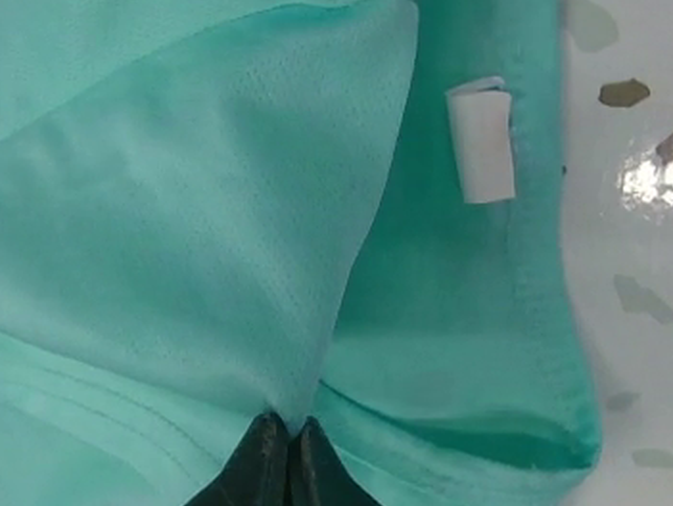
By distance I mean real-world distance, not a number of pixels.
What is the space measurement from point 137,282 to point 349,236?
0.053 m

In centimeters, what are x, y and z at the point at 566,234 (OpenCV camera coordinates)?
(5.7, -0.4, 19.2)

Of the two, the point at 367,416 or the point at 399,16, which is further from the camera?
the point at 367,416

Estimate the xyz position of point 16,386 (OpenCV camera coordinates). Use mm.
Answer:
(-102, 42, 231)

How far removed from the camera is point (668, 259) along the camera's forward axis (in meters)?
0.188

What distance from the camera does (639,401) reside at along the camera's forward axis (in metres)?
0.204

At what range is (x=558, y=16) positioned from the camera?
6.85 inches

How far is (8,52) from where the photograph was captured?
209 millimetres

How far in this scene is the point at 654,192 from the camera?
0.600ft

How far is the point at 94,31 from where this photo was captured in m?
0.198

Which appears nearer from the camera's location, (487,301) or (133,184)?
(133,184)

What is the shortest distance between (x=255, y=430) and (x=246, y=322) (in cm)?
3.8

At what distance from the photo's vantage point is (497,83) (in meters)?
0.182

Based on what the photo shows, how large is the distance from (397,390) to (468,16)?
101mm

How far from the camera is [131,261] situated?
0.179 m

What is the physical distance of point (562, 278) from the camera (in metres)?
0.197

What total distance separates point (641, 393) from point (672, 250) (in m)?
0.042

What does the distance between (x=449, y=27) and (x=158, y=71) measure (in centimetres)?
6.9

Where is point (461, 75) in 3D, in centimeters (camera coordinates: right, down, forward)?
(2.9, -4.1, 18.2)

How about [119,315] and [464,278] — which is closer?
[119,315]

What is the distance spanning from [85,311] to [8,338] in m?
0.050
